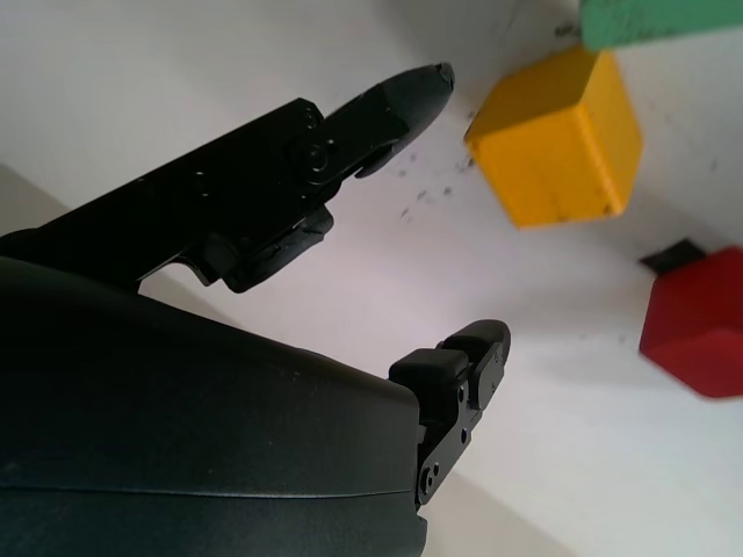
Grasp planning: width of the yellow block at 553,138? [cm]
6.4 centimeters wide.
